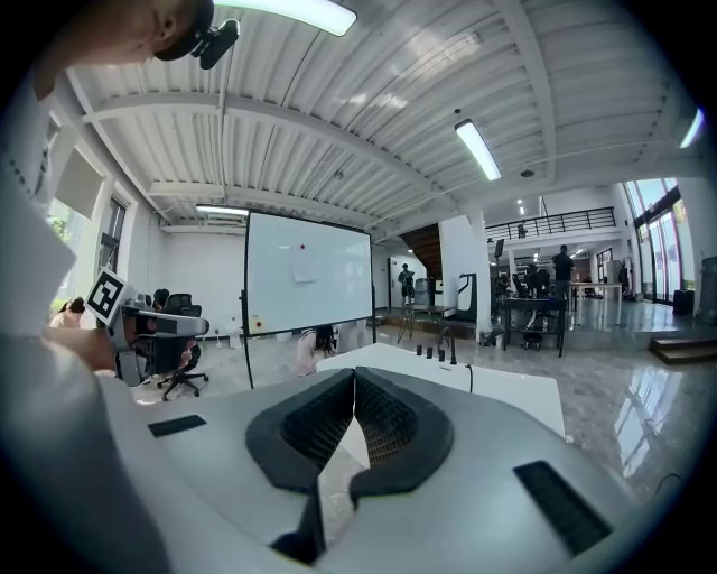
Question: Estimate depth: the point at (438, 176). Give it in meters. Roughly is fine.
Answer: 2.4

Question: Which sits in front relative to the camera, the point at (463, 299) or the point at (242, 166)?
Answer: point at (242, 166)

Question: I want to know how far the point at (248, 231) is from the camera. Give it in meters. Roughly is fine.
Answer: 1.1

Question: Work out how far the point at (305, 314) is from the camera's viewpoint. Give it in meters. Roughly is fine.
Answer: 1.3

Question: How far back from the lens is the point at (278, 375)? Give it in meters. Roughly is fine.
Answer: 2.2

